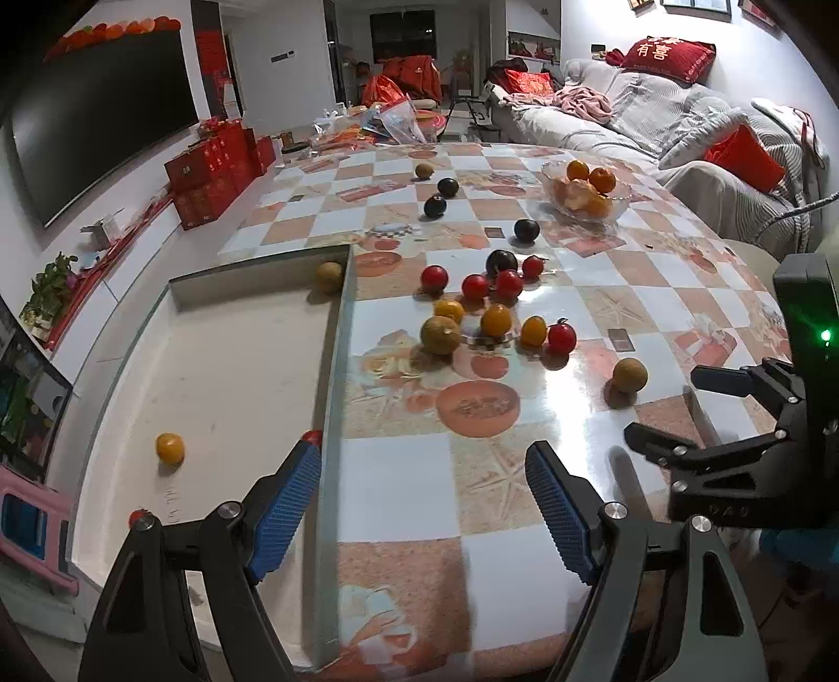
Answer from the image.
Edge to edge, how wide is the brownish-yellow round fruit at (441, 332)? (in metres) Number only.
0.026

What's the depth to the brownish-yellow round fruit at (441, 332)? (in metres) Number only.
0.205

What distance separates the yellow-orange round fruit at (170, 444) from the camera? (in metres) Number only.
0.154

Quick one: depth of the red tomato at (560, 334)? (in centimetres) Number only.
20.7

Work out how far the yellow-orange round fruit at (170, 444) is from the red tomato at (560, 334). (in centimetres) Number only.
26.9

